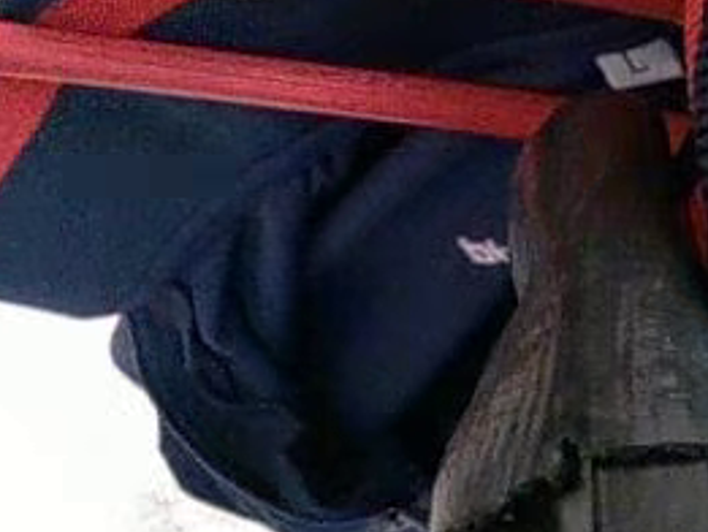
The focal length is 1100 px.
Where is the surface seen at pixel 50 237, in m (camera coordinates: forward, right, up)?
(0.178, -0.046, 0.005)

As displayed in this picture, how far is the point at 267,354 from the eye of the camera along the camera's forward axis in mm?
193

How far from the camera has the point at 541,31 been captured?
0.437ft

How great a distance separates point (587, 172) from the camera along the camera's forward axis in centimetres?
8.6

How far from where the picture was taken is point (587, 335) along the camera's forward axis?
0.061 meters

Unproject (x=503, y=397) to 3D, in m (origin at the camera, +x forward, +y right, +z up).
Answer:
(0.062, 0.008, -0.007)

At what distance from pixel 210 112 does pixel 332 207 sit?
1.00 inches

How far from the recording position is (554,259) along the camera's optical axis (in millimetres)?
71

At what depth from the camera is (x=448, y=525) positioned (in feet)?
0.198

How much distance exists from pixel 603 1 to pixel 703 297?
0.194 feet

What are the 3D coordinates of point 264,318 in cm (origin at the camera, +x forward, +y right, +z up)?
(18.7, -1.4, -0.9)

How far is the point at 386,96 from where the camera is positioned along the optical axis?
0.453 feet

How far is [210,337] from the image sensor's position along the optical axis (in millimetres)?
194

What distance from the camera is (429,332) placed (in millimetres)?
178

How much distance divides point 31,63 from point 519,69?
6.0 cm
